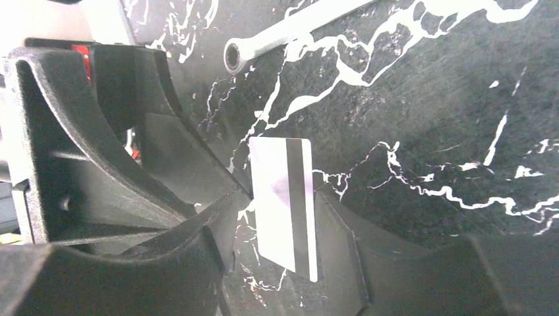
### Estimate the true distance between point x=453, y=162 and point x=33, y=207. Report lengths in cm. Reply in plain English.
Approximately 16.0 cm.

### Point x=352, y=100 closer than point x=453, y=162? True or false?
false

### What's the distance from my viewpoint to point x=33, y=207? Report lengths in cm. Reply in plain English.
11.0 cm from the camera.

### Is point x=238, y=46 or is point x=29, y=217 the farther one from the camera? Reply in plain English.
Farther: point x=238, y=46

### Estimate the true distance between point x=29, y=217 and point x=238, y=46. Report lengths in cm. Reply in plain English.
It's about 13.1 cm.

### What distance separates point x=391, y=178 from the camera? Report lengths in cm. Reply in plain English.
Around 12.3 cm.

